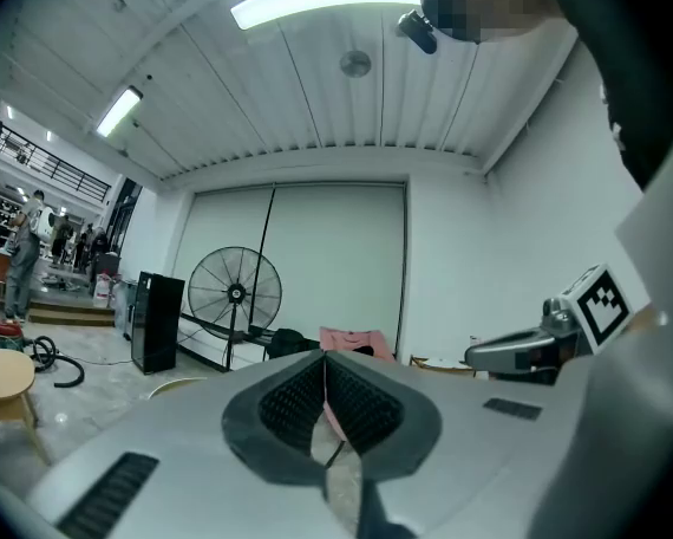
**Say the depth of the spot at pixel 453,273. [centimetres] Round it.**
167cm

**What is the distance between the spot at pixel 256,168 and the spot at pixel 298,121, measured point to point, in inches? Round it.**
36in

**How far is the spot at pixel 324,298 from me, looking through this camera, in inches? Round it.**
79in

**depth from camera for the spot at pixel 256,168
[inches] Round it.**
85in

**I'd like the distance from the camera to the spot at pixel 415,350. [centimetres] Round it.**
162cm

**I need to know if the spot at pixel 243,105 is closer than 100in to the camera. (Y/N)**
Y

